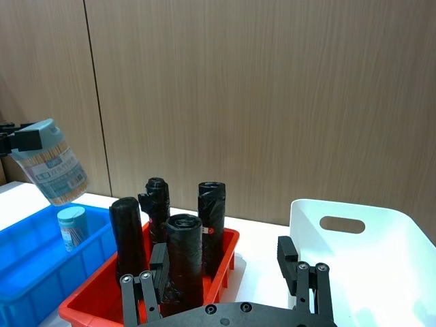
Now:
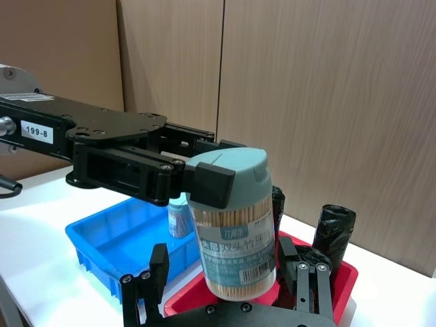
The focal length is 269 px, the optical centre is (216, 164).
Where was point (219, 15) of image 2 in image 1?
[85, 34]
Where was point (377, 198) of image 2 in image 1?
[250, 175]
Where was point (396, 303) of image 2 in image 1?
[275, 253]
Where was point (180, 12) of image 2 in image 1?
[44, 33]
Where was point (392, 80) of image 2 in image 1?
[237, 78]
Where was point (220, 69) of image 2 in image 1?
[96, 84]
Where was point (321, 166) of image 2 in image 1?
[203, 158]
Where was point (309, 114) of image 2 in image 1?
[183, 114]
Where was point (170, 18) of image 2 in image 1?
[34, 38]
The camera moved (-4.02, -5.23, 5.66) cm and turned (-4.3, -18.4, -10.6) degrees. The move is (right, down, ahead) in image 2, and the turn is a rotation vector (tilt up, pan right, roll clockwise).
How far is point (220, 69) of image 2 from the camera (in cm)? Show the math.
In image 1: (96, 84)
Lens distortion: small
With the camera's turn undone = (96, 84) rotated by (4.3, 18.4, 10.6) degrees = (204, 56)
Shift in x = 204 − 220 = -16 px
Pixels from centre = 204 − 216 = -12 px
Depth = (focal length × move right − pixels from centre × move ahead) ÷ shift = (269 × (-4.02) − (-12) × 5.66) ÷ (-16) = (-1081.38 − (-67.92)) ÷ (-16) = -1013.46 ÷ (-16) = 63.3 cm
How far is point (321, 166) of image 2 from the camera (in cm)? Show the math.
In image 1: (203, 158)
Lens distortion: small
With the camera's turn undone = (203, 158) rotated by (4.3, 18.4, 10.6) degrees = (294, 143)
Shift in x = 294 − 321 = -27 px
Pixels from centre = 294 − 216 = 78 px
Depth = (focal length × move right − pixels from centre × move ahead) ÷ shift = (269 × (-4.02) − 78 × 5.66) ÷ (-27) = (-1081.38 − 441.48) ÷ (-27) = -1522.86 ÷ (-27) = 56.4 cm
